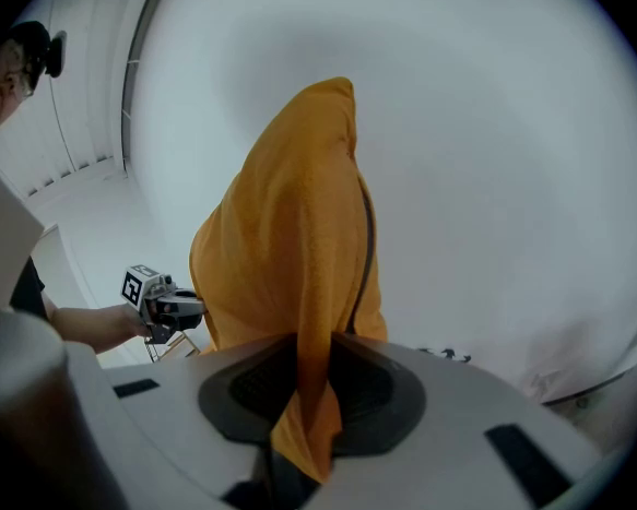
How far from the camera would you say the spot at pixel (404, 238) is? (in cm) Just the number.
25.4

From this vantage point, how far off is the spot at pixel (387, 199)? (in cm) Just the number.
23.9

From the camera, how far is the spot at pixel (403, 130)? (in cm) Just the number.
18.0

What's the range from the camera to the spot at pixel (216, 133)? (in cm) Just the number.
33.8

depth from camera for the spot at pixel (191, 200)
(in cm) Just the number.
56.8

